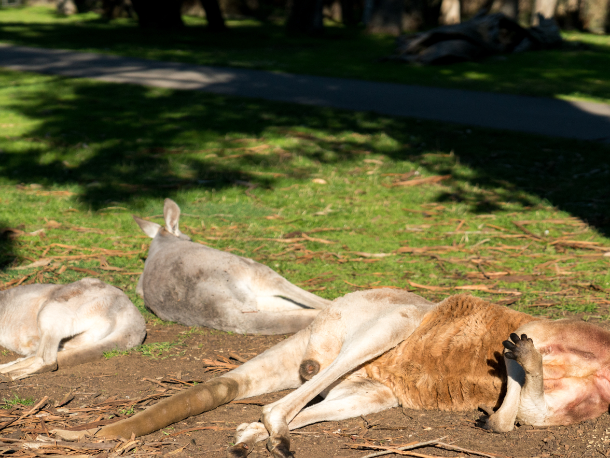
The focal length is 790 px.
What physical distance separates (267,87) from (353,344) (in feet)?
34.6

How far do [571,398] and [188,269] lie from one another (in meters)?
2.40

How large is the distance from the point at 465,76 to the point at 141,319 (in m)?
12.1

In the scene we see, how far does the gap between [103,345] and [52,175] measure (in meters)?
4.50

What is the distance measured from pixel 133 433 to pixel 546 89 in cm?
1169

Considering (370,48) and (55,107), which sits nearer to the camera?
(55,107)

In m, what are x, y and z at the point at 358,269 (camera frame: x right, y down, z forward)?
(0.39, 0.30, 5.81)

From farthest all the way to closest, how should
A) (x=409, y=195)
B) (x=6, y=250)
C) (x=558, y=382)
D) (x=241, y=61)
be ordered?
(x=241, y=61), (x=409, y=195), (x=6, y=250), (x=558, y=382)

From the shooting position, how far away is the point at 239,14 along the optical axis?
35.5 metres

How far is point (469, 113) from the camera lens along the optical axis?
11420mm

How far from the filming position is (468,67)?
16821mm

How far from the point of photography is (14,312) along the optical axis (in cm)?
458

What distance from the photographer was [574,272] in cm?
563

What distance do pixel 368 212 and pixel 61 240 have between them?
269cm

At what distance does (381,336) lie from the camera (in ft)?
12.2

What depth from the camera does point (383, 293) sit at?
13.3 feet

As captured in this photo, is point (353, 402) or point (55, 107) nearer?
point (353, 402)

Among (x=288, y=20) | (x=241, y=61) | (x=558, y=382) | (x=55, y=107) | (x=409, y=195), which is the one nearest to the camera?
(x=558, y=382)

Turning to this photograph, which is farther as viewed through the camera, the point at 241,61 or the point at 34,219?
the point at 241,61

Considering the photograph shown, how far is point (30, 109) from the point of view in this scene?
464 inches

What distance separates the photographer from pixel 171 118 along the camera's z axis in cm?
1129

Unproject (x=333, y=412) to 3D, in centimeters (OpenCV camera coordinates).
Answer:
(13, 85, 367)

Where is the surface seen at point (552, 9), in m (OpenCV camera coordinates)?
(8.62, -7.61, 27.19)
